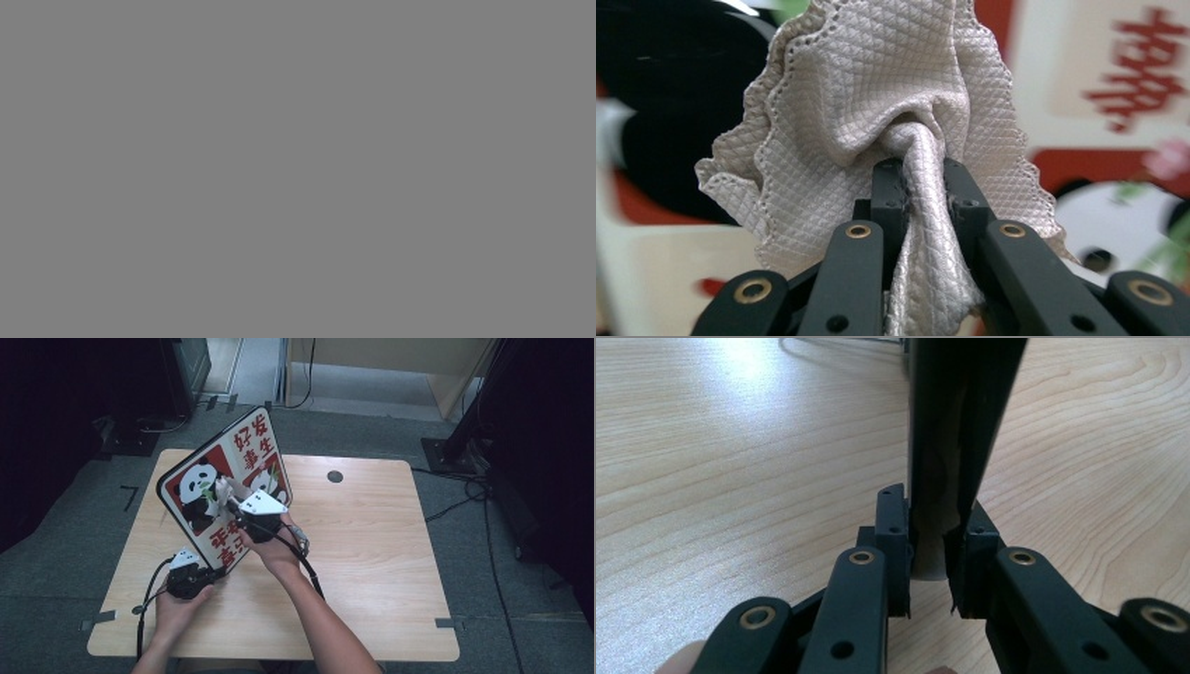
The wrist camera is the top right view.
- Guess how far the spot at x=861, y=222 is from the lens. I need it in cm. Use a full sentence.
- Along the camera's viewing axis, the spot at x=861, y=222 is 7.4 centimetres out.
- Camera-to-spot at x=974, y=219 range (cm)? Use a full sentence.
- The spot at x=974, y=219 lies at roughly 7.6 centimetres from the camera.
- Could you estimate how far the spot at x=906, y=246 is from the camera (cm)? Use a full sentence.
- The range from the camera to the spot at x=906, y=246 is 7.7 centimetres.
